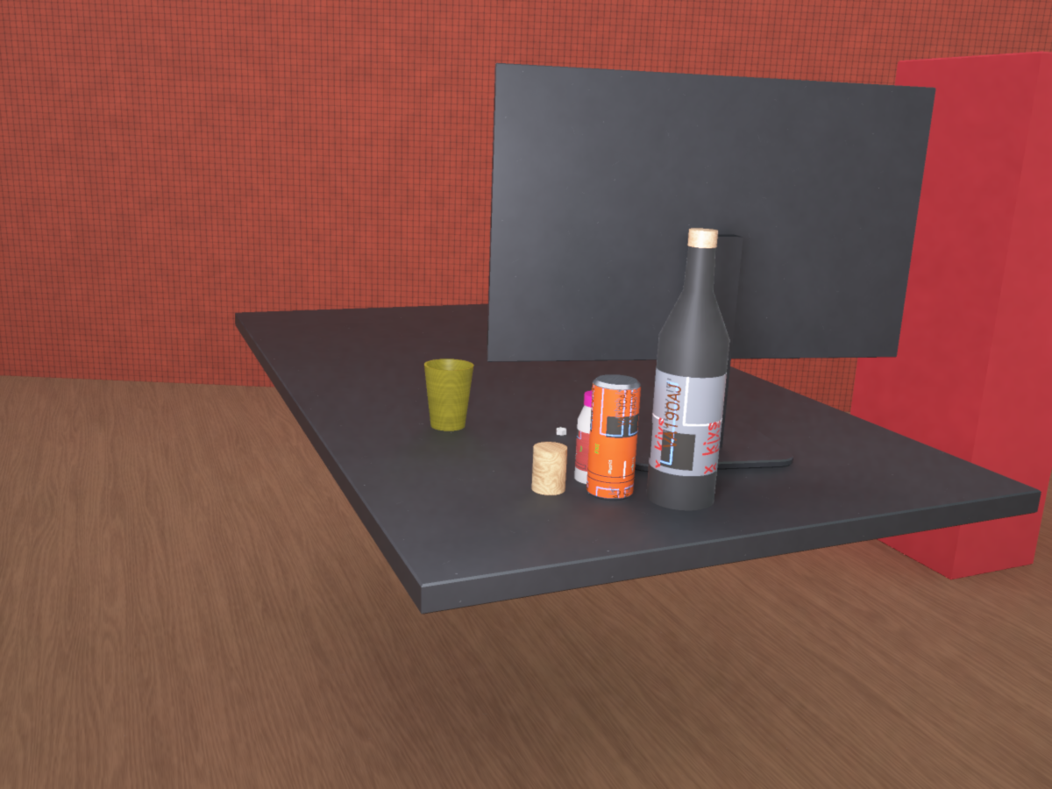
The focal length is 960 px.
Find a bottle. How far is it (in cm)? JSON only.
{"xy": [689, 387], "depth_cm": 101.3}
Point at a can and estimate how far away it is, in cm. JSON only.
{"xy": [613, 437], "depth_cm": 104.4}
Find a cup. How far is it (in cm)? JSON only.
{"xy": [448, 392], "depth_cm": 126.9}
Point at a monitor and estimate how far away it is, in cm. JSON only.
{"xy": [700, 162], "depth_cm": 115.5}
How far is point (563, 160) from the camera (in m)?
1.120
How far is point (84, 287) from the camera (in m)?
4.018
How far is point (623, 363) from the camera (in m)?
1.712
